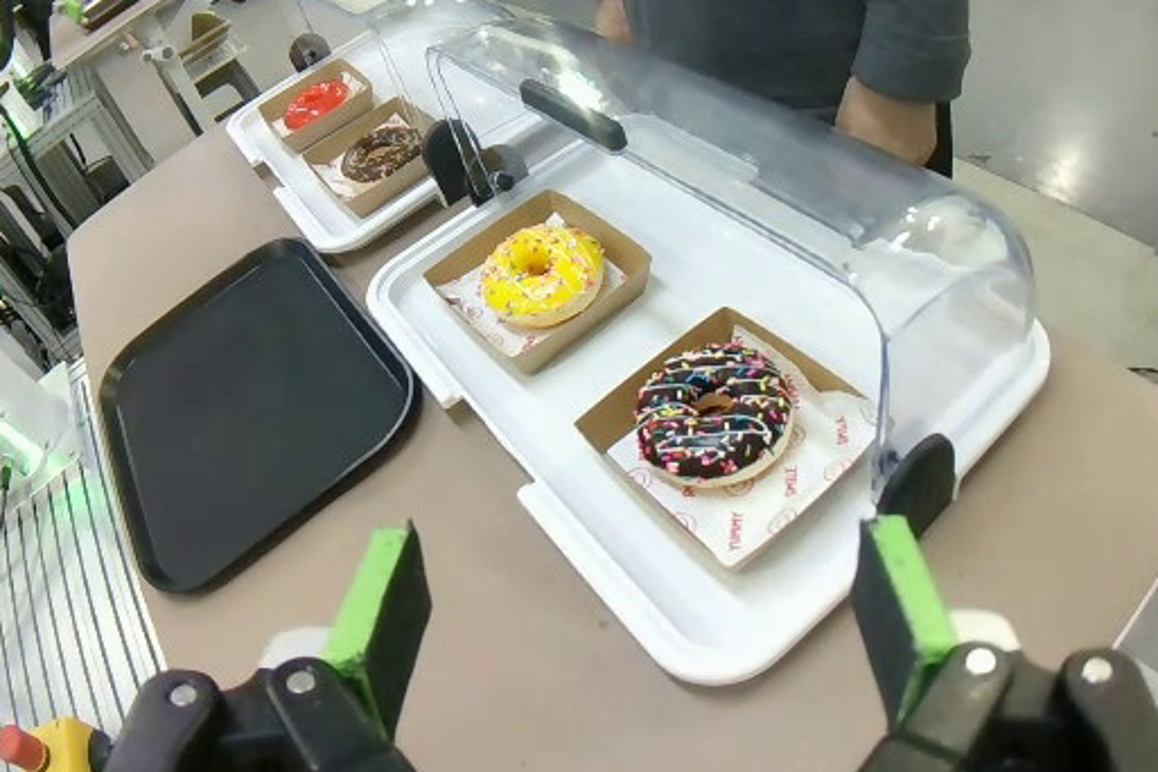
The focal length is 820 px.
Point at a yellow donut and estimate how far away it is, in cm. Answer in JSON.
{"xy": [545, 272], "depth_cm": 60.3}
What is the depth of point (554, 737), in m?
0.384
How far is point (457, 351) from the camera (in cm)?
59.1
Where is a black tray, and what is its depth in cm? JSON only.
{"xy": [262, 393], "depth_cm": 63.6}
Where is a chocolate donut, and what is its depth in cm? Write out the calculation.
Position in the image: (714, 416)
Endpoints: (637, 414), (793, 414)
Apparent span = 793 - 637 = 156 px
Physical span ≈ 9.0 cm
Depth = focal length · physical span / apparent span = 820 · 9.0 / 156 = 47.3 cm
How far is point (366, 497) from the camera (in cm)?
53.0
